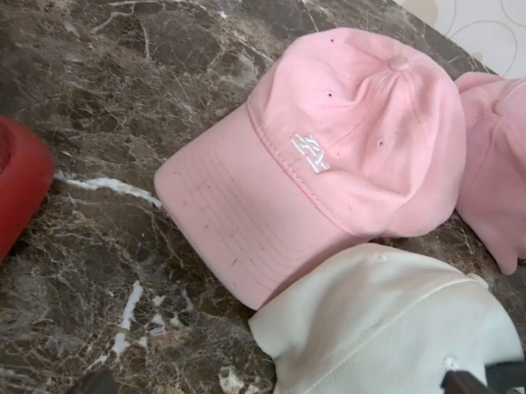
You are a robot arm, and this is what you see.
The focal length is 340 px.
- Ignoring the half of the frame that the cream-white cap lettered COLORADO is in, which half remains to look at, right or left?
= left
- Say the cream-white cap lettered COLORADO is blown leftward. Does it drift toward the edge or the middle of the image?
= the middle
